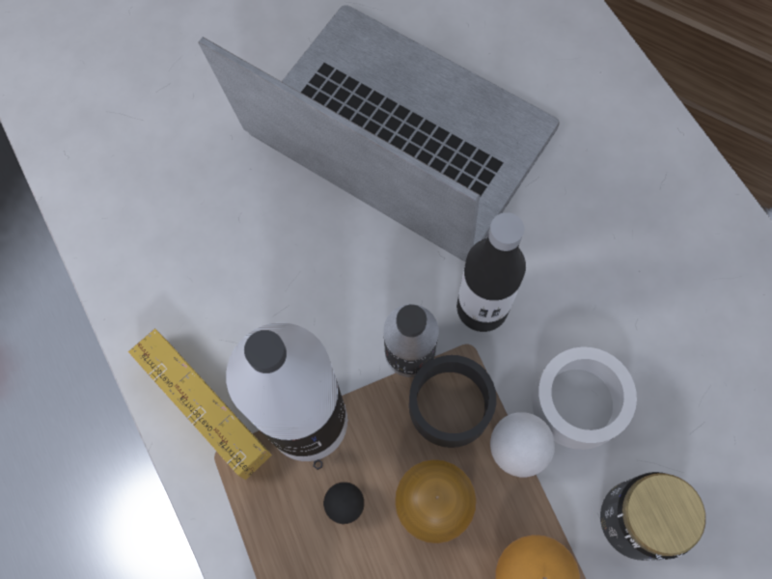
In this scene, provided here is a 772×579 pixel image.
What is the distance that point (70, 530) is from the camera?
57.64 inches

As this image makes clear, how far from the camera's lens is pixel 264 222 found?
38.92 inches

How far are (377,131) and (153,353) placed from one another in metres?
0.38

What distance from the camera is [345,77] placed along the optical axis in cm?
103.8

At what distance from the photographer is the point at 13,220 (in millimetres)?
1661

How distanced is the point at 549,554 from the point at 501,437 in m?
0.12

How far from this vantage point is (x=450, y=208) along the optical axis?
0.83 meters

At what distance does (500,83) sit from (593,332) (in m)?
0.34

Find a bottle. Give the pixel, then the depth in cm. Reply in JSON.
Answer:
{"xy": [492, 275], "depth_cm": 79.0}

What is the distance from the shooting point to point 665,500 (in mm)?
782

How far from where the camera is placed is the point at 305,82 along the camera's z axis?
103.6 centimetres

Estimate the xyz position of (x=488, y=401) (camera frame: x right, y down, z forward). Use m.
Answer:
(0.108, 0.118, 0.866)

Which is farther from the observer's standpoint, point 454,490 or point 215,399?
point 215,399

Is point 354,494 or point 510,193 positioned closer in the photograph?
point 354,494

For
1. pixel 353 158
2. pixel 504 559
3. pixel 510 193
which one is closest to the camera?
pixel 504 559

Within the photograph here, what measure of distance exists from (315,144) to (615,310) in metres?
0.39

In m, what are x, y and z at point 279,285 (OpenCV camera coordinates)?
(-0.124, -0.005, 0.962)

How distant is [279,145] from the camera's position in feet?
3.24
